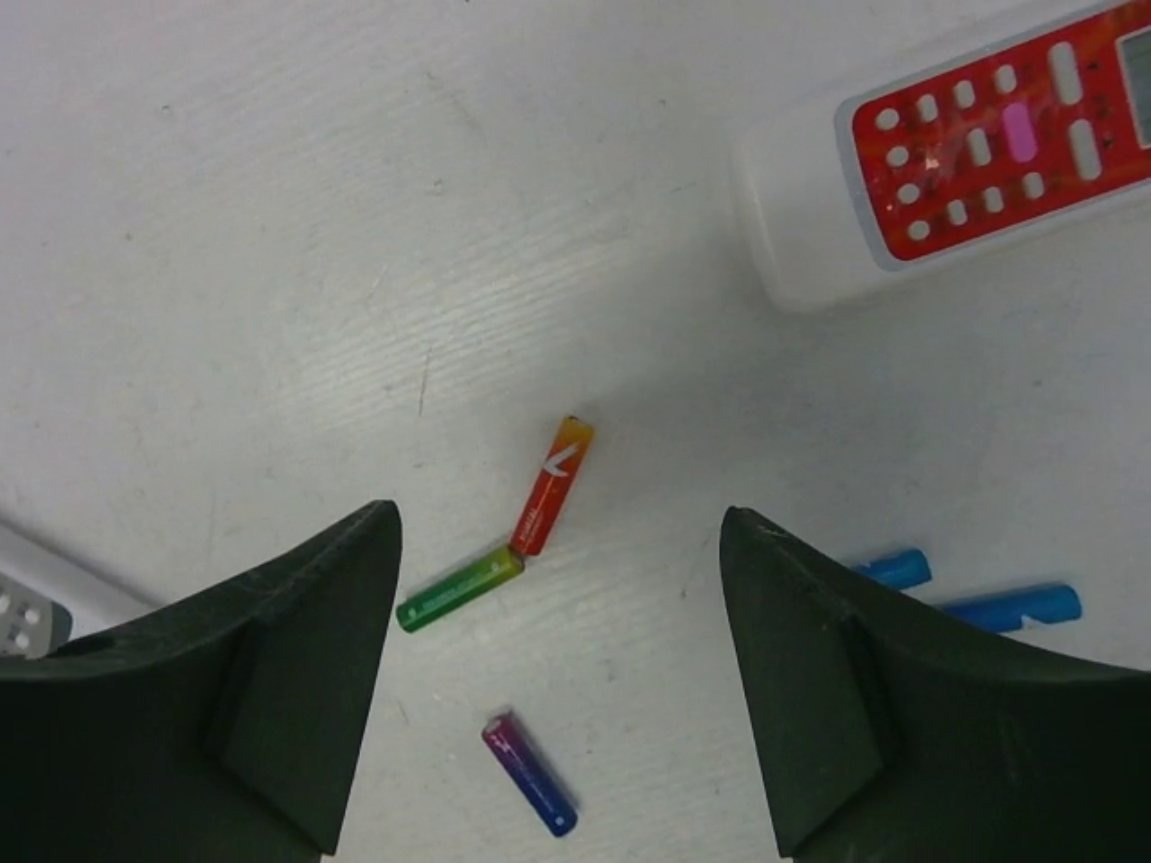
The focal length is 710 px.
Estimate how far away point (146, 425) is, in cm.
22.5
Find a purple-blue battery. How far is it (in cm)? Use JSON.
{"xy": [500, 732], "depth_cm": 22.4}
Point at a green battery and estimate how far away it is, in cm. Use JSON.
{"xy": [497, 567], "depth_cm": 21.3}
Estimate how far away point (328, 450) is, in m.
0.221
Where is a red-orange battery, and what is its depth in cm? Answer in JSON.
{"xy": [572, 439], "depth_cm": 20.7}
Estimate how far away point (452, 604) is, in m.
0.218
